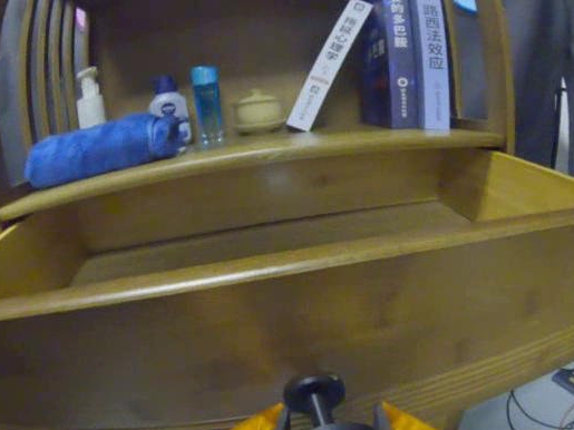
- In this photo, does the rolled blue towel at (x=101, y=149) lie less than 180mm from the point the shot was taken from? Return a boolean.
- False
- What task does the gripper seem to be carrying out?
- It seems to be opening or closing a drawer by its knob.
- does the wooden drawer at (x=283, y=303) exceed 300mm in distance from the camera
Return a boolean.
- False
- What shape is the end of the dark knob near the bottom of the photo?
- Round, like a disc
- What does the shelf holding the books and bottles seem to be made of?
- It seems to be made of wood.
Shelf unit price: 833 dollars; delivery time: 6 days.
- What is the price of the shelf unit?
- The shelf unit costs 833 dollars.
